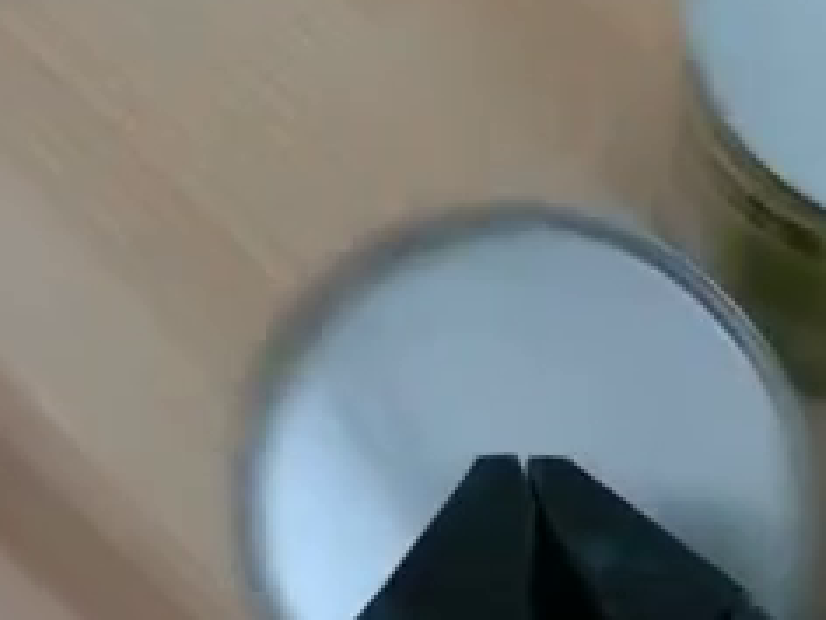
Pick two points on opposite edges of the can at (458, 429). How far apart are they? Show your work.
Real span ~ 6.7 cm
Edge pixels: (244, 448), (795, 401)
Span in the image = sqrt((795 - 244)**2 + (448 - 401)**2) = 553 px
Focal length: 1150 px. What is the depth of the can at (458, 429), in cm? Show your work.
Depth = focal length * real span / span in the image = 1150 * 6.7 / 553 = 13.9 cm
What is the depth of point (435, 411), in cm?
14.0
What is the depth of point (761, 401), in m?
0.137
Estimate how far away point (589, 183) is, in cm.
24.7
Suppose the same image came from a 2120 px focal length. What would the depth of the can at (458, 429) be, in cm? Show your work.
Depth = focal length * real span / span in the image = 2120 * 6.7 / 553 = 25.7 cm
